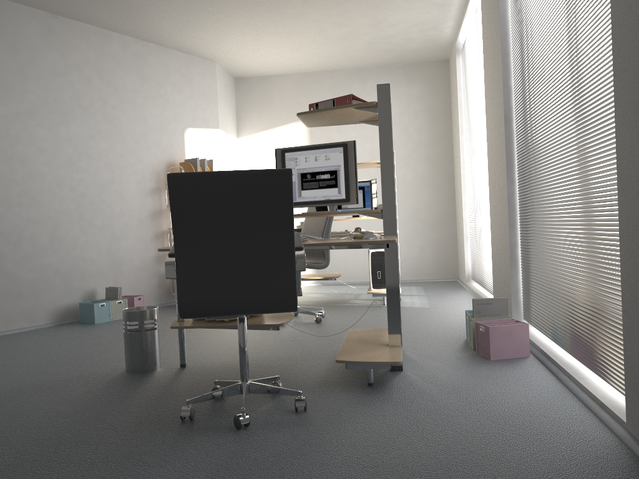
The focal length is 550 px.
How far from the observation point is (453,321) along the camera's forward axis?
445cm

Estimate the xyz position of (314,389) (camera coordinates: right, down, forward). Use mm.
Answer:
(-23, 748, 2757)

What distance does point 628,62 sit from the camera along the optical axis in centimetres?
182

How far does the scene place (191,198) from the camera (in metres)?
2.17

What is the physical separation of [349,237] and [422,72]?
506 centimetres

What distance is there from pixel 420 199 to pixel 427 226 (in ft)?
1.22

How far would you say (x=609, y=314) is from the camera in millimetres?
2291

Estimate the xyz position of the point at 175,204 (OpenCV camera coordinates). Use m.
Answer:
(-0.56, -0.14, 2.17)

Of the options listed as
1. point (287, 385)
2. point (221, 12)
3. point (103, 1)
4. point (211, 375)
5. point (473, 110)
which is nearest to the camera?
point (287, 385)

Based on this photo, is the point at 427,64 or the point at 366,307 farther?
the point at 427,64

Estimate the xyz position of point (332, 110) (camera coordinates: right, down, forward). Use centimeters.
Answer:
(8, -72, 311)

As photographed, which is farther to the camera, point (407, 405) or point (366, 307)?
point (366, 307)

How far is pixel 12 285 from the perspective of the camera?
16.2 feet

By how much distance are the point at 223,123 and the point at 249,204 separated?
212 inches

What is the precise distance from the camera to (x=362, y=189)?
19.9 feet

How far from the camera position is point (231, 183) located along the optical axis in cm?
217

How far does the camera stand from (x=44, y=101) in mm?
5242

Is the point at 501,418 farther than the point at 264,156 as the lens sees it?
No

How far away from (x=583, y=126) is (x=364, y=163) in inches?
135

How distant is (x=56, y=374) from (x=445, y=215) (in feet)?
17.9

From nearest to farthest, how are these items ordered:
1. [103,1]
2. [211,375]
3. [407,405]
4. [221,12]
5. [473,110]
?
[407,405] → [211,375] → [103,1] → [221,12] → [473,110]

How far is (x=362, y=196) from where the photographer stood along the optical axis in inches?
238

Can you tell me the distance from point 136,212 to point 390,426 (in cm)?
459
